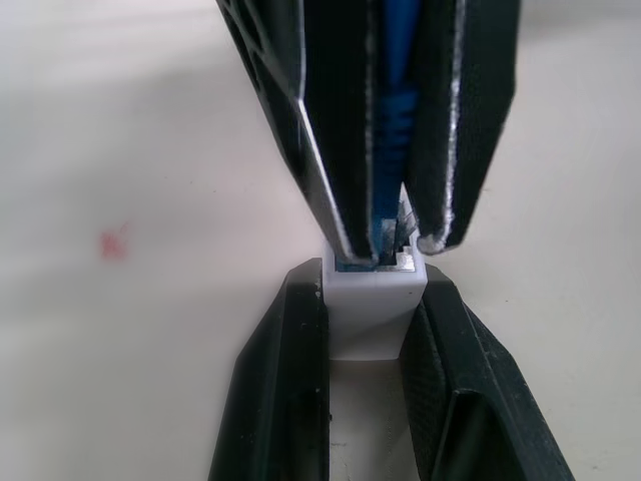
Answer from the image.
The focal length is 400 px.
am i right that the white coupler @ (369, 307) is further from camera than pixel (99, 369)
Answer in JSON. {"estimate": false}
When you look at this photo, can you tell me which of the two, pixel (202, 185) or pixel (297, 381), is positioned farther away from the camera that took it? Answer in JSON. {"estimate": "pixel (202, 185)"}
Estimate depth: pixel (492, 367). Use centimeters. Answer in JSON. {"estimate_cm": 6}
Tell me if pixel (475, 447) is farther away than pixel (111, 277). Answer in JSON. {"estimate": false}
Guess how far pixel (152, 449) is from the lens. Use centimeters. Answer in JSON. {"estimate_cm": 9}
